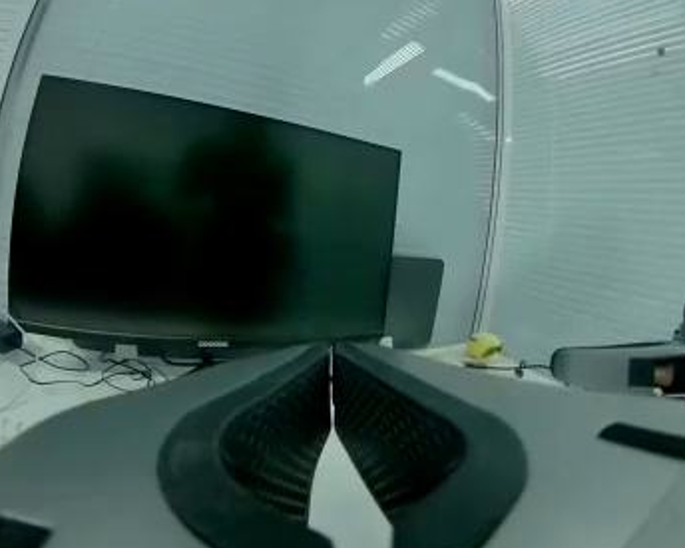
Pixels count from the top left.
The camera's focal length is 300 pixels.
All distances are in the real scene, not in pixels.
(1) Tell me how far it is between pixel (86,172) and pixel (500,184). Roughly is fine.
Solution: It comes to 1.01 m.
(2) does pixel (592,56) sit further than 0.4 m away from the lens
Write 1 for yes and 0 for no.
Solution: 1
(3) Distance of pixel (490,6) from the lens? Roughly is fine.
Solution: I'd estimate 0.74 m.
(4) What's the depth to pixel (86,172)? Roughly is fine.
Solution: 0.31 m or so.
